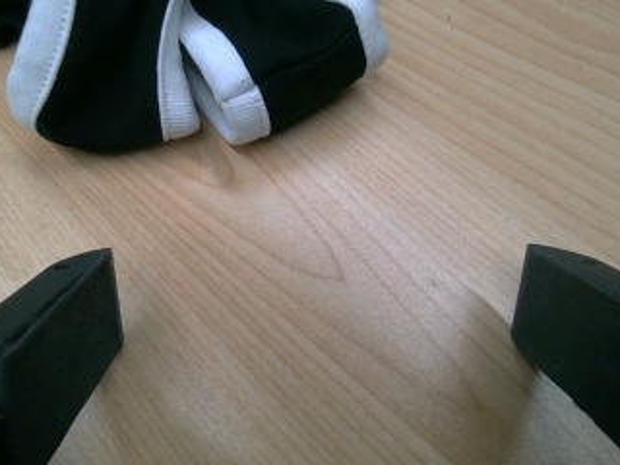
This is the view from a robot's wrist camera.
1. Estimate how far from the lens the point at <279, 402> is. In millimeters, please. Number only.
91
2. Give the depth of the point at <299, 68> relative to the camera. In millimeters, please. Number only.
107
3. Checking: how far is the point at <299, 68> from the point at <262, 250>, in millimeters? Number only.
47
4. Which sits closer to the camera, the point at <543, 154> or the point at <262, 250>, in this frame?
point at <262, 250>
5. How far is the point at <279, 402> away from the point at <543, 154>, in millimeters? Number only.
102
